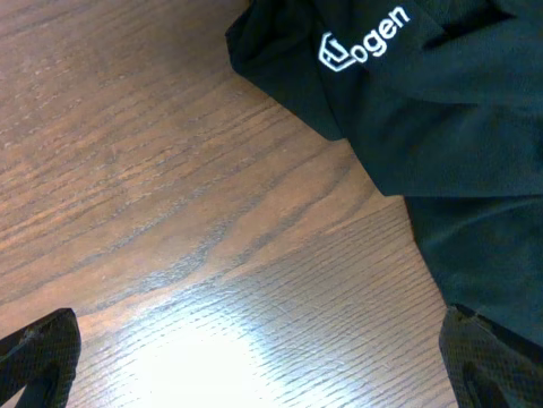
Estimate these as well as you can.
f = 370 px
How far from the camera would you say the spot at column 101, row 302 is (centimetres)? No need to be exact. 23 centimetres.
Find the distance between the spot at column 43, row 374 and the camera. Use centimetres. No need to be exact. 8 centimetres.
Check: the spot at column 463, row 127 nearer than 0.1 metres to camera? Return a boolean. False
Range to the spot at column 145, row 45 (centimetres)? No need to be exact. 22 centimetres.
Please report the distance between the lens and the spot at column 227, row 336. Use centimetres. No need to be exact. 24 centimetres.
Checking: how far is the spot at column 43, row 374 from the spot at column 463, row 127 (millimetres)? 222 millimetres.
